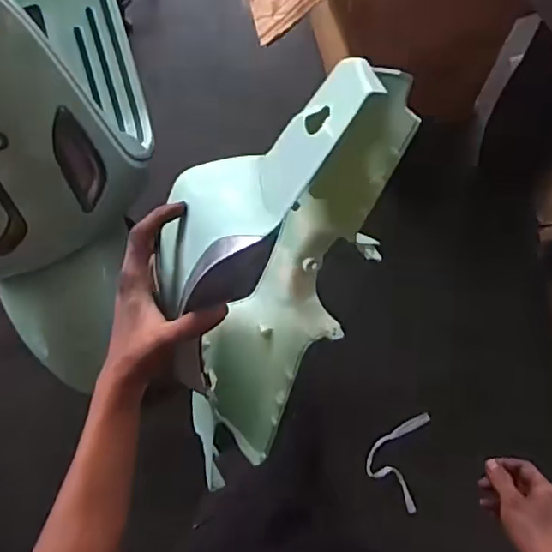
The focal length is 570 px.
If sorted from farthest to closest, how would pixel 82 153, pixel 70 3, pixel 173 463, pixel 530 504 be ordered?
pixel 70 3, pixel 173 463, pixel 82 153, pixel 530 504

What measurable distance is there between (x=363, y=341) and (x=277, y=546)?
0.780 m

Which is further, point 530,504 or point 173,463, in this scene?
point 173,463

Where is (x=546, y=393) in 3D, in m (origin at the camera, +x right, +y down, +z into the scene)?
(0.694, 0.300, 1.471)

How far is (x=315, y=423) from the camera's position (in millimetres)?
1278

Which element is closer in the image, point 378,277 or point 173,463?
point 173,463

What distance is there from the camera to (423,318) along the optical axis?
5.185 ft

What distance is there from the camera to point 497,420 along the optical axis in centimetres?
151.3

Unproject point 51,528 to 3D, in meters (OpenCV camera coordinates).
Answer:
(-0.176, 0.197, 0.447)

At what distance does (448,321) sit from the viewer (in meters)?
1.558

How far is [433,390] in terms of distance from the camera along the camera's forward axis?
61.92 inches

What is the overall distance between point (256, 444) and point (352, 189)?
1.035 ft

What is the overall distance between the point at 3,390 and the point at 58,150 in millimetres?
827

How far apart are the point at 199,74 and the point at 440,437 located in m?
1.252

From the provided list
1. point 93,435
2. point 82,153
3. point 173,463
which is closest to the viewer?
point 93,435

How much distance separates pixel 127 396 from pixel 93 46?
978 millimetres

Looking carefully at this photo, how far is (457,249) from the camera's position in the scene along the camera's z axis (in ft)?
4.985

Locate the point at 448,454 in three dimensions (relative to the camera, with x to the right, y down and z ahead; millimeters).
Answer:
(465, 482, 1545)

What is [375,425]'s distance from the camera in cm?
138.8

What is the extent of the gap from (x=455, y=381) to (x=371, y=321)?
1.276ft

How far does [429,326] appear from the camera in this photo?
1577mm

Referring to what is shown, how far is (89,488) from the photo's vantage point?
1.494ft
